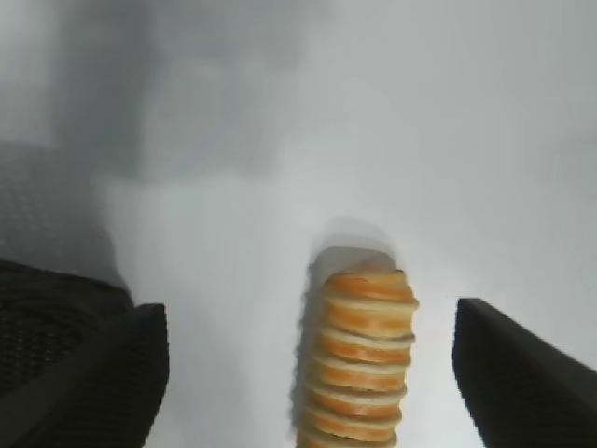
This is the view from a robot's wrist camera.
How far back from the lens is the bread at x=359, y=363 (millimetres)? 300
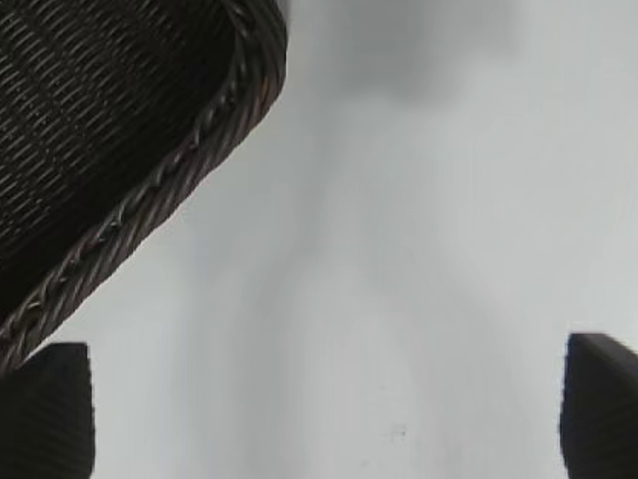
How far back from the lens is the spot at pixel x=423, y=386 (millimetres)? 348
